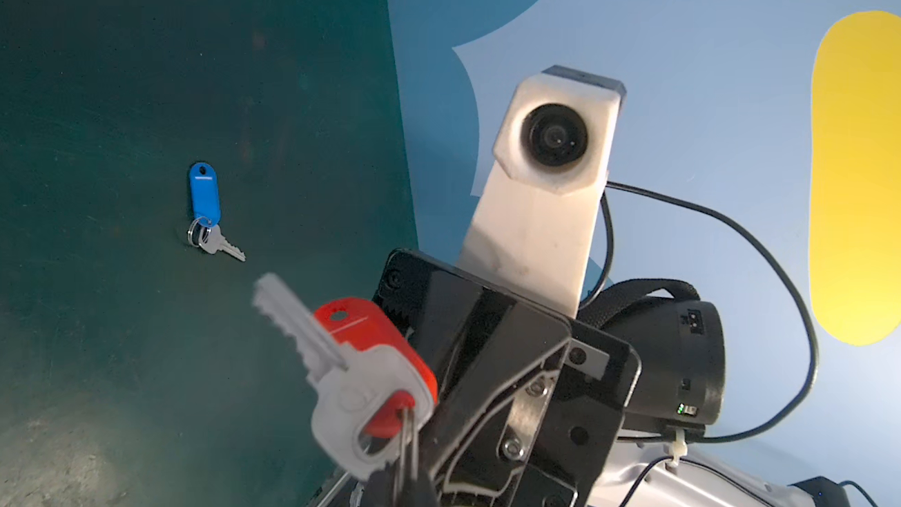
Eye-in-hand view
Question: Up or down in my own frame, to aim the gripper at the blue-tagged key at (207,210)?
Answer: down

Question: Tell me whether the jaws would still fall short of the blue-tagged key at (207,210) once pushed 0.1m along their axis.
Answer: yes

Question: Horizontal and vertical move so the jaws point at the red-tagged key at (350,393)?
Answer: 0.010m to the left, then 0.005m up

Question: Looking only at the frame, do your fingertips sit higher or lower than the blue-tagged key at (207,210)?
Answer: lower

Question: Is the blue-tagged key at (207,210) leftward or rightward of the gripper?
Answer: left

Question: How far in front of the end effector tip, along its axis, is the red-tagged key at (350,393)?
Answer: approximately 0.019m

